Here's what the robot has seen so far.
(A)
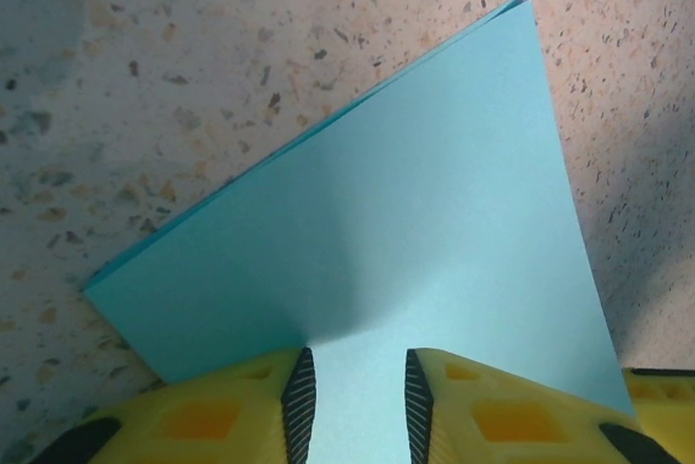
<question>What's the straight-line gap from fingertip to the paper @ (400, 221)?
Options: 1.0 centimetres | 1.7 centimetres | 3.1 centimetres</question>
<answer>3.1 centimetres</answer>
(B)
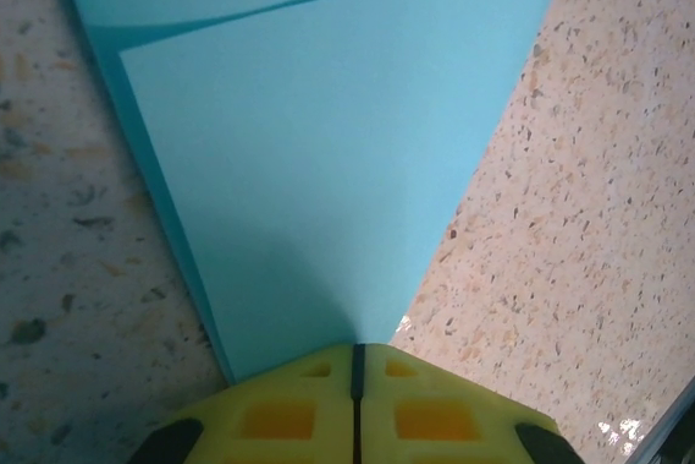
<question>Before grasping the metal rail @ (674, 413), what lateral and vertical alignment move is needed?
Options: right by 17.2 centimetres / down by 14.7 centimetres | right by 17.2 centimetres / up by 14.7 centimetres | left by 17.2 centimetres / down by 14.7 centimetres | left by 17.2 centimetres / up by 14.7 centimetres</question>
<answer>right by 17.2 centimetres / down by 14.7 centimetres</answer>
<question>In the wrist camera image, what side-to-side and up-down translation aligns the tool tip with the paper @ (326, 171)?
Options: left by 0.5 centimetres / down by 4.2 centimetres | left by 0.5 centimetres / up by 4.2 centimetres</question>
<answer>left by 0.5 centimetres / up by 4.2 centimetres</answer>
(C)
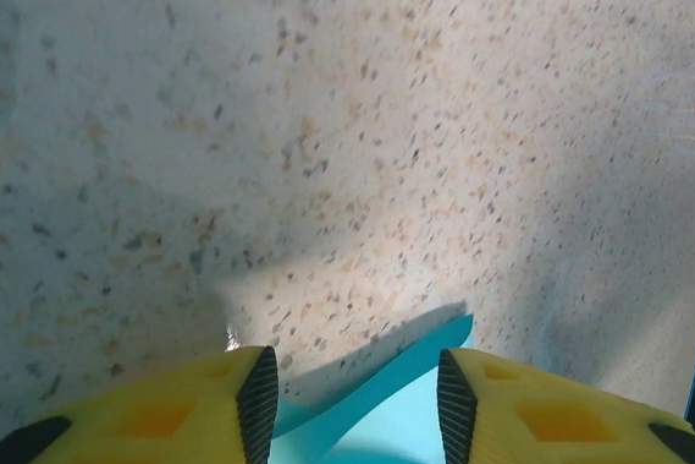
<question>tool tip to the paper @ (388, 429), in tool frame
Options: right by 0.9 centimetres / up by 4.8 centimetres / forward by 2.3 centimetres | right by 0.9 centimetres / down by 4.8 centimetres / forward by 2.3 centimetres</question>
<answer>right by 0.9 centimetres / down by 4.8 centimetres / forward by 2.3 centimetres</answer>
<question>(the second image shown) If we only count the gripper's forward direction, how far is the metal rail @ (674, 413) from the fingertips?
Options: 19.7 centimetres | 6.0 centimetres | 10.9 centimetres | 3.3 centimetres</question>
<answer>10.9 centimetres</answer>
